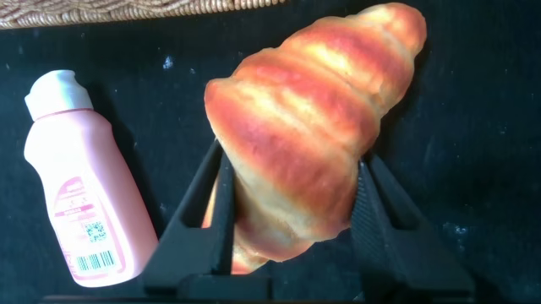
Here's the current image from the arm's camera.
Length of the pink bottle?
(1) 41.5 cm (2) 21.6 cm (3) 11.3 cm (4) 79.5 cm
3
Which is at less depth: the golden croissant or the pink bottle?
(1) the pink bottle (2) the golden croissant
2
How wide is the pink bottle, so I know how far to open the claw?
(1) 2.1 cm (2) 9.6 cm (3) 4.5 cm (4) 20.4 cm
3
how far the pink bottle at (80, 203) from the golden croissant at (313, 127)
(1) 8.4 cm (2) 17.9 cm (3) 5.7 cm (4) 12.3 cm
4
